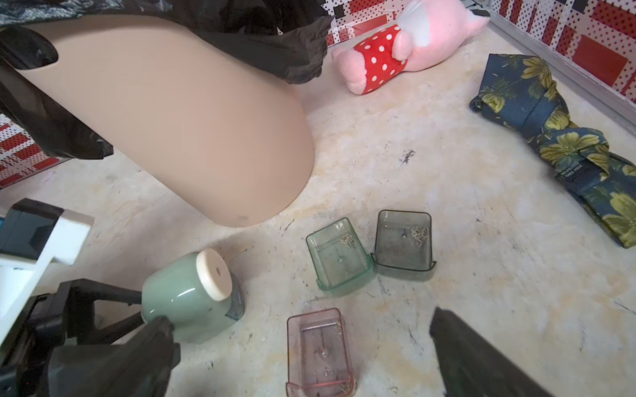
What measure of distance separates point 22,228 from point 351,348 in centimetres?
26.6

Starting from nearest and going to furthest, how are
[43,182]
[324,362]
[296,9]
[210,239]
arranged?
1. [296,9]
2. [324,362]
3. [210,239]
4. [43,182]

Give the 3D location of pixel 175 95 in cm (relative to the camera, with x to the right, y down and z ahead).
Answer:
(-10.7, -7.2, 19.1)

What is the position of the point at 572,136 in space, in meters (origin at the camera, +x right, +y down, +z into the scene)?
(0.241, -0.056, 0.272)

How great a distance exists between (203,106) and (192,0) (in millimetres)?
71

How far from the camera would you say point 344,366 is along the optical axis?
0.834 feet

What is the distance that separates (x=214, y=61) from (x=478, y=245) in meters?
0.283

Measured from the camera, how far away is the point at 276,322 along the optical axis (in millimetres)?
288

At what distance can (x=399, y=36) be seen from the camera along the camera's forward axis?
1.188 ft

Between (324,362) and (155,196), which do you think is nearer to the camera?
(324,362)

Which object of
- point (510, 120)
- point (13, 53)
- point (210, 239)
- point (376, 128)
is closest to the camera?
point (13, 53)

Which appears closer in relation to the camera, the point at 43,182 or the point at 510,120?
the point at 510,120

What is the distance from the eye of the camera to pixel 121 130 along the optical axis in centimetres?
20.6

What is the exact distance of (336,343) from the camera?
10.42 inches

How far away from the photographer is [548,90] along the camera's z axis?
0.293m

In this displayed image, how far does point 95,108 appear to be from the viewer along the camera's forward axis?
0.186 meters

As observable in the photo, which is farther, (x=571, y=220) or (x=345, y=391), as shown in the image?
(x=571, y=220)

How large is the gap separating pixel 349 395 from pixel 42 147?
0.339m

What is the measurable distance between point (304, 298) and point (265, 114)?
0.598 ft

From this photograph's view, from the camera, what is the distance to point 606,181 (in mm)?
252

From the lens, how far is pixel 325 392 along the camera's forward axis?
0.811ft

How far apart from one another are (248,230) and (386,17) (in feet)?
1.596

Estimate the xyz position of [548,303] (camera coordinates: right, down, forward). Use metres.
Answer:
(0.188, 0.080, 0.242)
